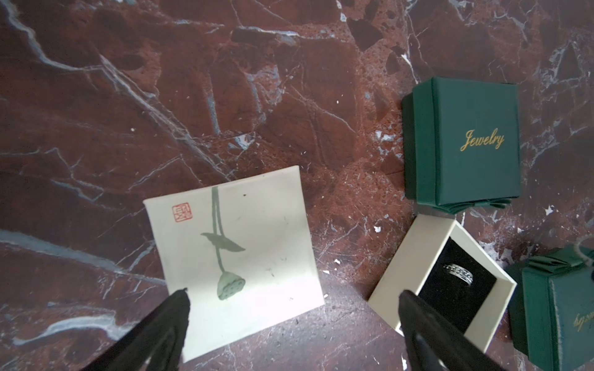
### Relative to the hand, does the lid located at (238, 257) fall on the left or right?
left

### how far forward along the gripper's pointing direction is the lid located at (238, 257) relative to the finger tips
[metres] Number only.
0.029

